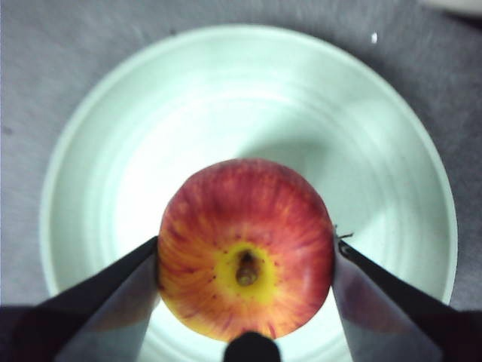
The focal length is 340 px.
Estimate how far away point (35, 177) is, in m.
0.208
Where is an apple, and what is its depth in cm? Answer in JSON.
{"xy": [245, 246], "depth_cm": 11.0}
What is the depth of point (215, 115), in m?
0.183
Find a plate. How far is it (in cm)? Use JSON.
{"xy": [209, 96], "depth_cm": 18.0}
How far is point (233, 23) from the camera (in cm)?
18.2
